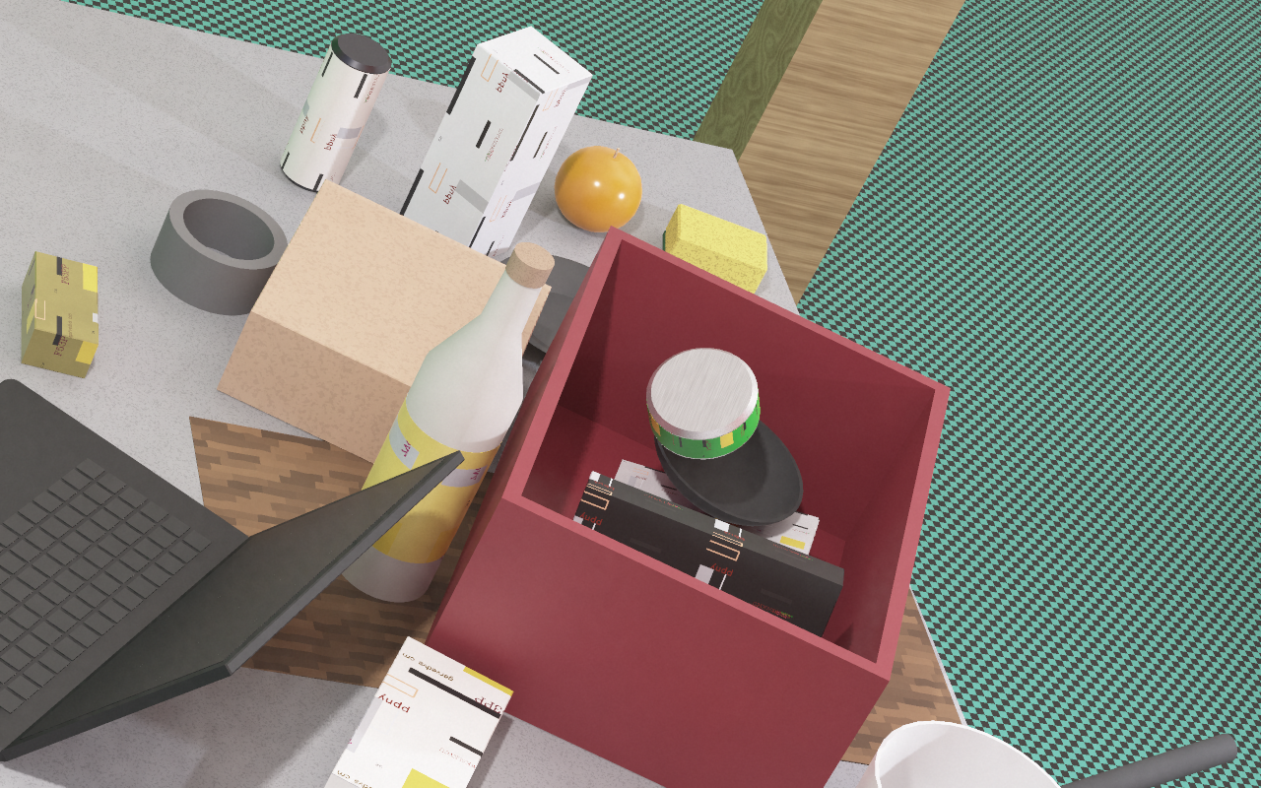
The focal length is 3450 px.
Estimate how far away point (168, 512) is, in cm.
248.9
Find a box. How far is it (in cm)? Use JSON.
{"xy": [59, 315], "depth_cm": 257.7}
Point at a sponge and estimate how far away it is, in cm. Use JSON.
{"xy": [717, 246], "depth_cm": 303.6}
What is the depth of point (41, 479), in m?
2.460
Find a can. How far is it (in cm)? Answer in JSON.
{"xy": [335, 111], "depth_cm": 285.9}
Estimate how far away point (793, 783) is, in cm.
247.4
